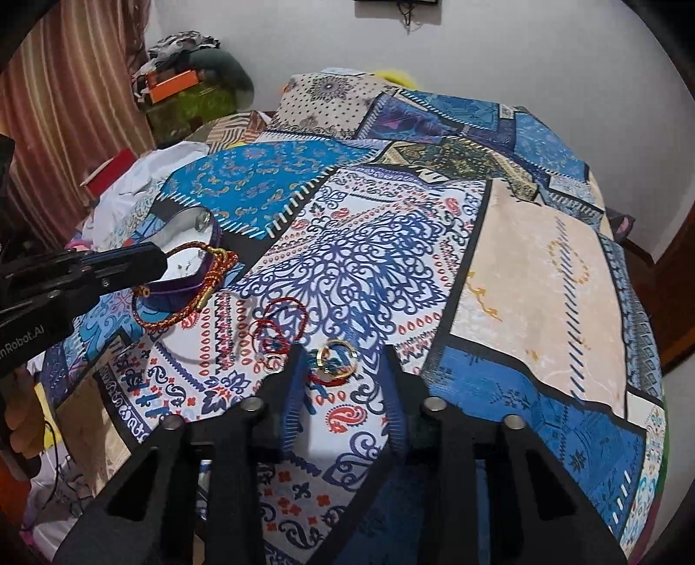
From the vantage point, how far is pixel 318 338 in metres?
0.131

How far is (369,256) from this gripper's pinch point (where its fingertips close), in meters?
0.063

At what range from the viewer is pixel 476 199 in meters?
0.194

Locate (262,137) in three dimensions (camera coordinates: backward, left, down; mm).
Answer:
(-526, 174, -343)

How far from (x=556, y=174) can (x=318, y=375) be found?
0.597 metres

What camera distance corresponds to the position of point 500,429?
2.48 inches

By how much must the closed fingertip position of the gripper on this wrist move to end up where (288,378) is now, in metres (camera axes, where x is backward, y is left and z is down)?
(0.035, 0.019, -0.003)

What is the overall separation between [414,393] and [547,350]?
112 mm

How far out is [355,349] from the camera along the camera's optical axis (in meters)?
0.126

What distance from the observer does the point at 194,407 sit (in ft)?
0.345

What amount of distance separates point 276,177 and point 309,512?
0.299 meters

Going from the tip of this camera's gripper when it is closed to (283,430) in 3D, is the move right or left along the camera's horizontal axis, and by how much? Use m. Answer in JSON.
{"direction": "left", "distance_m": 0.017}

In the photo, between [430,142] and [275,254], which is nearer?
[275,254]

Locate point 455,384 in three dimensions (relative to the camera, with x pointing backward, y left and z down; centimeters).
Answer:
(-11.0, -5.4, 4.4)

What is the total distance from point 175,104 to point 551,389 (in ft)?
5.705

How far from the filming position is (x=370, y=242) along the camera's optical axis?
0.163 meters

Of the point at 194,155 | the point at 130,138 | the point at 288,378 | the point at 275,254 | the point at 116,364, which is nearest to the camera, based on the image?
the point at 288,378

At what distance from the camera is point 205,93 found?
110.5 cm

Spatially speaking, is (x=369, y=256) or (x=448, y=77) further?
(x=448, y=77)

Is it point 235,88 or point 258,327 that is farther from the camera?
point 235,88

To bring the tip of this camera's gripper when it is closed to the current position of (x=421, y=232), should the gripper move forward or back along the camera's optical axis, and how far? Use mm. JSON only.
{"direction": "forward", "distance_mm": 37}

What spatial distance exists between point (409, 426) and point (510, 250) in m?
0.169

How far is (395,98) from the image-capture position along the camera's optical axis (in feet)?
1.638

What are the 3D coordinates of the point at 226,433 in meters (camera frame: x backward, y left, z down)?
(-0.064, 0.032, 0.041)

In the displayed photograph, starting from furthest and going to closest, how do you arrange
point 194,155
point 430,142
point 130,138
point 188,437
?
1. point 130,138
2. point 194,155
3. point 430,142
4. point 188,437

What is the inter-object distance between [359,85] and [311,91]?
11.1cm

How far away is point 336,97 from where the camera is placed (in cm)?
47.7
